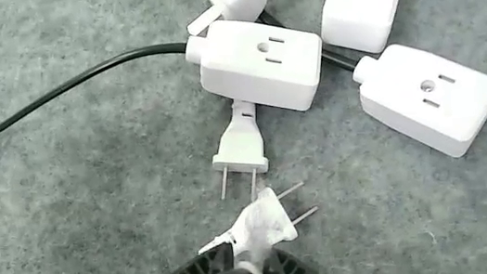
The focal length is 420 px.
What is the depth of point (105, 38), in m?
0.21
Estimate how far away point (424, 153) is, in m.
0.19
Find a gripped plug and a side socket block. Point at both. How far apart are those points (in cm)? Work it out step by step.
Gripped plug: at (269, 220), depth ~ 16.7 cm
Side socket block: at (429, 97), depth ~ 16.7 cm
Offset in the image plane ~ 8.0 cm
Depth offset = 16.7 - 16.7 = 0.0 cm
Distance = sqrt(offset in the image plane**2 + depth offset**2) = sqrt(8.0**2 + 0.0**2) = 8.0 cm
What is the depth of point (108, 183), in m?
0.20
